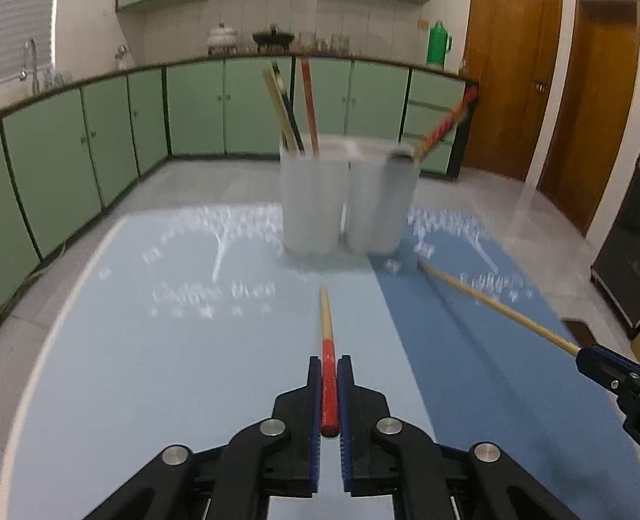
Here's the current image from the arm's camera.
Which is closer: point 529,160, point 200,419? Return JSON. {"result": "point 200,419"}
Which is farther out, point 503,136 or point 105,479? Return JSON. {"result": "point 503,136"}
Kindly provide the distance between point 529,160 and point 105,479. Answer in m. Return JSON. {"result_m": 3.34}
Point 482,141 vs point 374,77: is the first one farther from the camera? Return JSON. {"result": true}
